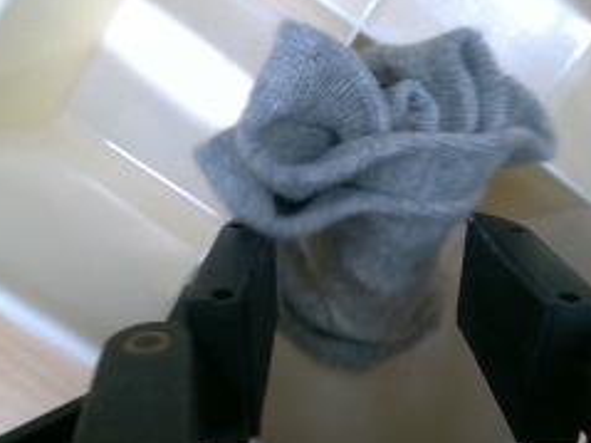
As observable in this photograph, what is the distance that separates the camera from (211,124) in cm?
15.2

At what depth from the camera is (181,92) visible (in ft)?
0.50

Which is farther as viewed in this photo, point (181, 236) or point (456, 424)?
point (181, 236)

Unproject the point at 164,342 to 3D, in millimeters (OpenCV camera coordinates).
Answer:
(-16, 15, 67)

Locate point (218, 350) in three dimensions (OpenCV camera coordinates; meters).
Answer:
(-0.010, 0.017, 0.072)

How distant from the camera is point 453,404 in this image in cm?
9.2

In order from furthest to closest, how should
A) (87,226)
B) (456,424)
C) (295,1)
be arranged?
(295,1)
(87,226)
(456,424)

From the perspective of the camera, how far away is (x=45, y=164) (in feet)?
0.43

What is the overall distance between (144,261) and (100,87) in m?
0.06

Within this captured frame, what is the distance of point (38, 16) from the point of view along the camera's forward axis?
4.62 inches

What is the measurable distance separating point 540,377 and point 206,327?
0.145ft

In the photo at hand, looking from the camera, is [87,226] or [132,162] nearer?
[87,226]

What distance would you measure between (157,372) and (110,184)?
0.307 feet

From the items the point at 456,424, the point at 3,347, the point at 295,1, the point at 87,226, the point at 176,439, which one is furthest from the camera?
the point at 3,347

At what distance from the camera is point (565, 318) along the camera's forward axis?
0.07m

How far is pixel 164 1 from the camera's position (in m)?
0.15

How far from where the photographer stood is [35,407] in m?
0.17

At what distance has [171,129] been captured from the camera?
15.3 cm

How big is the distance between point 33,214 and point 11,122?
1.44 inches

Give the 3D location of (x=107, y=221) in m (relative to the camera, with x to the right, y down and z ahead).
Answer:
(-0.043, 0.000, 0.127)

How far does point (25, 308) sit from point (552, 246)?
3.87 inches

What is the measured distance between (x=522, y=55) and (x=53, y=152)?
12.6 centimetres

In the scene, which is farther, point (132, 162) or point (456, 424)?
point (132, 162)
